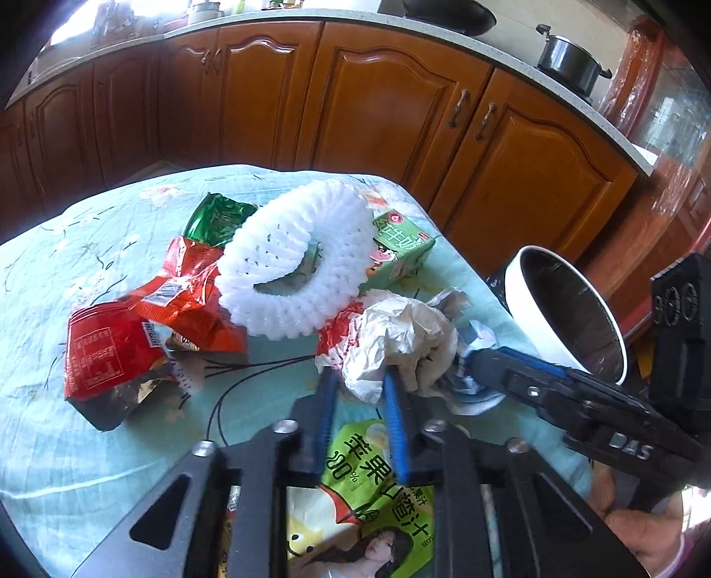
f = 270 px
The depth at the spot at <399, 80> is 501 mm.
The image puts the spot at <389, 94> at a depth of 537 mm.
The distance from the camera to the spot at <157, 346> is 108 mm.
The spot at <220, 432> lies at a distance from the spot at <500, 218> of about 756 mm.
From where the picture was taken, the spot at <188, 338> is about 104 mm away.
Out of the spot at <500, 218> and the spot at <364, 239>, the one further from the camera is the spot at <500, 218>.
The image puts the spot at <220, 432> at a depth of 116 mm.
